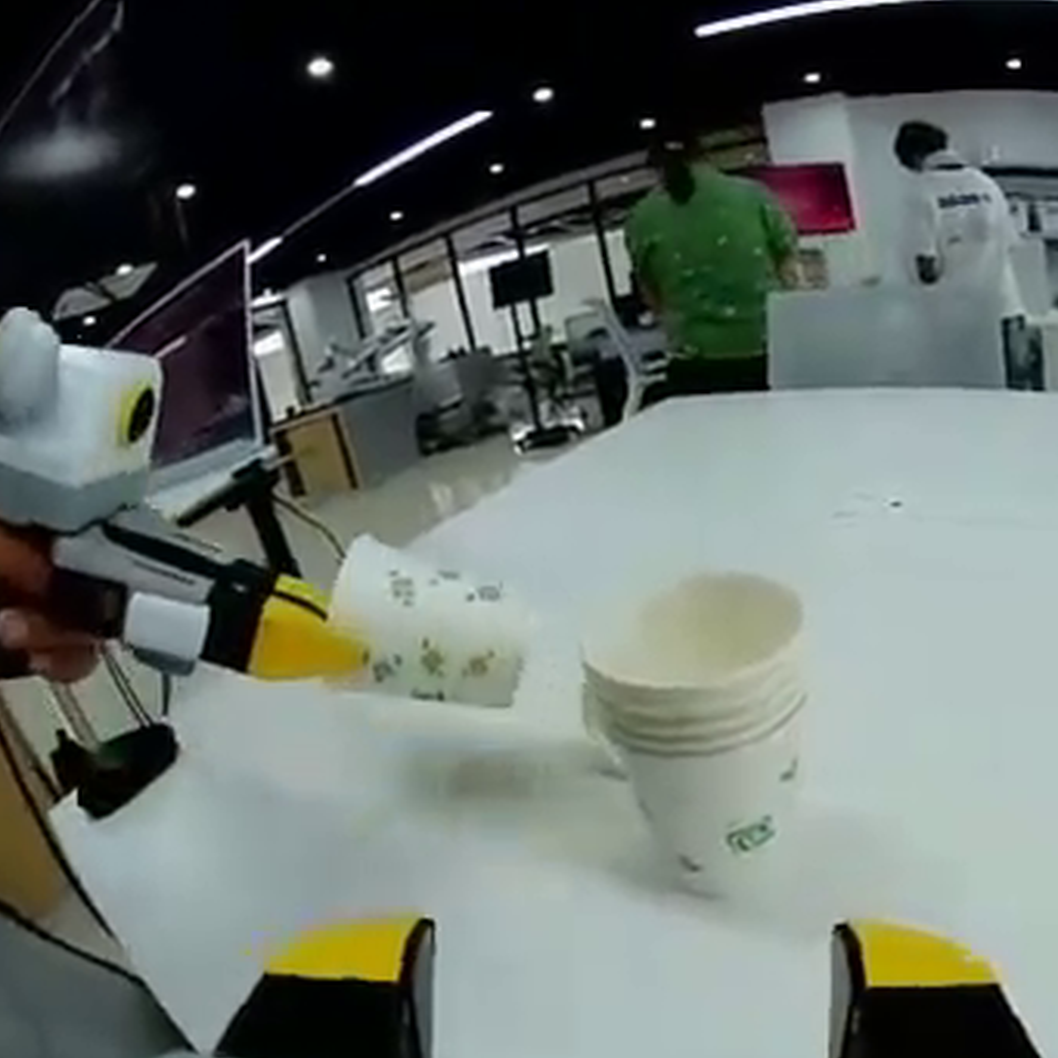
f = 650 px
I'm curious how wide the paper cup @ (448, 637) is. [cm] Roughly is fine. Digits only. 6
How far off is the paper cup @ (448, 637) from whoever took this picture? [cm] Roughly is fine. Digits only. 25
